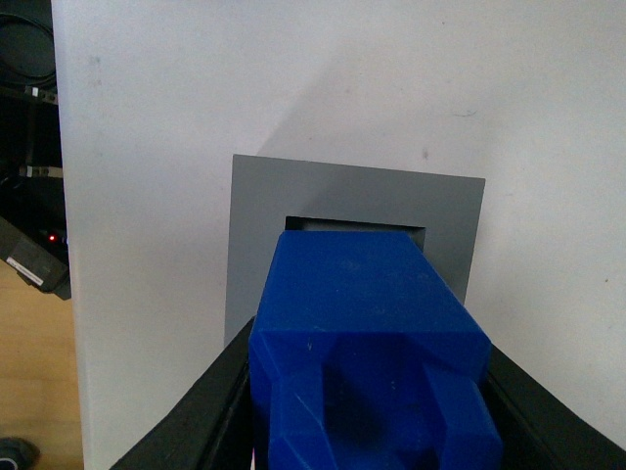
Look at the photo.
Depth reading at point (74, 319)? A rough figure will do.
=> 219 mm
distance camera point (264, 300)
A rough figure will do.
=> 81 mm
If I'm looking through this camera, how far away is point (586, 124)? A rough figure will do.
=> 223 mm
what is distance of point (91, 123) to the camera
A rough figure will do.
=> 200 mm
For this photo, is point (257, 110) or point (531, 438) closer to the camera?
=> point (531, 438)
